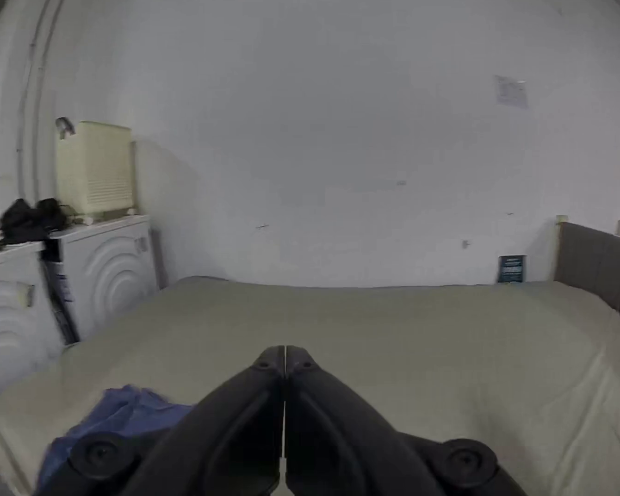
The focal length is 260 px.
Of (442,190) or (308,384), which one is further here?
(442,190)

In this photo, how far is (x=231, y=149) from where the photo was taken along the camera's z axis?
3.810ft

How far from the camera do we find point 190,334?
738 millimetres

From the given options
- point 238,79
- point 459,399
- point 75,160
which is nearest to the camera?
point 459,399

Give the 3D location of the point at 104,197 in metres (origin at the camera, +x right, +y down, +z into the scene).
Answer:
(-0.974, -0.238, 0.980)

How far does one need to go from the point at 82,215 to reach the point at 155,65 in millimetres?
949

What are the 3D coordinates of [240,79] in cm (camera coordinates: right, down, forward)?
(-32.6, -82.2, 107.7)

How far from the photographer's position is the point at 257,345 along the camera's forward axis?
2.306 ft

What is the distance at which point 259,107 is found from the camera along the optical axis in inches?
43.34

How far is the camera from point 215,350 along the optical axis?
2.187ft

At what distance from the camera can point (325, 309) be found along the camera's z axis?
37.37 inches

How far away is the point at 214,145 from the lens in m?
1.165

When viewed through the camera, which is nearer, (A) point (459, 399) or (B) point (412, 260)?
(A) point (459, 399)

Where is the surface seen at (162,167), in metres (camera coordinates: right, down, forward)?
(-0.788, -0.432, 1.220)

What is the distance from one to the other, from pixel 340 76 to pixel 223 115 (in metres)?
0.589

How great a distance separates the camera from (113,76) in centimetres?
111.0

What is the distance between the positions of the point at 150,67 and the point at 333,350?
1.698 metres

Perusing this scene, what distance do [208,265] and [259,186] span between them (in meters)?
0.504

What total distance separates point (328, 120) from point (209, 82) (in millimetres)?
646

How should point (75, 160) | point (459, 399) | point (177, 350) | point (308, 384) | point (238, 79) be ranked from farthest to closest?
point (238, 79) > point (75, 160) > point (177, 350) > point (459, 399) > point (308, 384)

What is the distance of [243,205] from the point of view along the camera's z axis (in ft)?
3.991

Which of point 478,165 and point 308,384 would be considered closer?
point 308,384

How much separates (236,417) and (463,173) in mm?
1301
